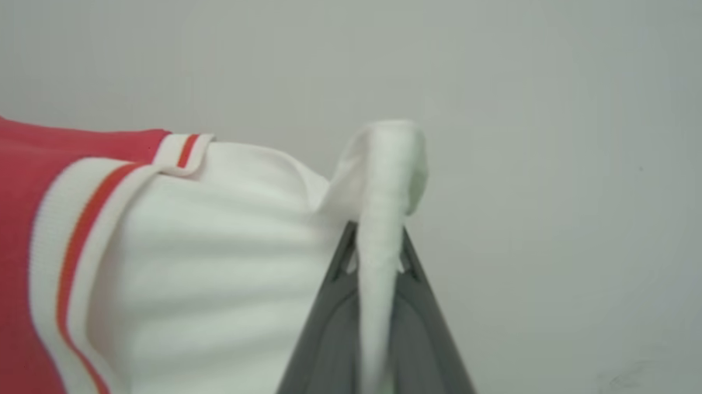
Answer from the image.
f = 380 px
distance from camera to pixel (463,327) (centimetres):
41.0
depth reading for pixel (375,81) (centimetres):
36.1
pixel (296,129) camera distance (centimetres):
36.5
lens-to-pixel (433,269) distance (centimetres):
39.4
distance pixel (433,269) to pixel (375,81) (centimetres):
19.9
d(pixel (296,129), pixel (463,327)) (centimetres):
27.7
